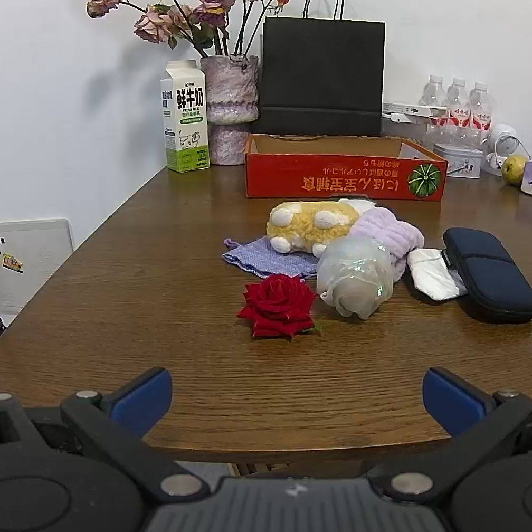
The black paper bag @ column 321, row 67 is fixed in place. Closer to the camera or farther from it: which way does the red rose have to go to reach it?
farther
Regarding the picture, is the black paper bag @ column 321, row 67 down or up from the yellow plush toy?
up
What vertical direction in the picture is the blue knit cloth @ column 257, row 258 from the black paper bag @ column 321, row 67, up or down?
down
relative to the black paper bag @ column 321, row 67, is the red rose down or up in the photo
down
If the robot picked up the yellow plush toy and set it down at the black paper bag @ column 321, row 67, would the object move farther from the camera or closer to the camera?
farther
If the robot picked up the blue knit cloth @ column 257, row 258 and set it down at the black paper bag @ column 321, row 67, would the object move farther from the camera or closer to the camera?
farther
